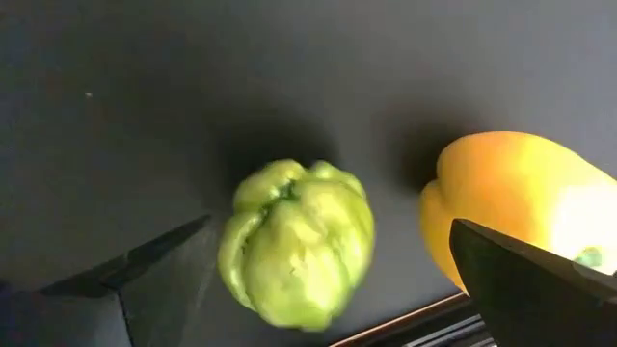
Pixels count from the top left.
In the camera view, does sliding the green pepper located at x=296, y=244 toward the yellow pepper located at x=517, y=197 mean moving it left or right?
Right

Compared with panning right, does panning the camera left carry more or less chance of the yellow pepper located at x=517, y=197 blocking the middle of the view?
Less

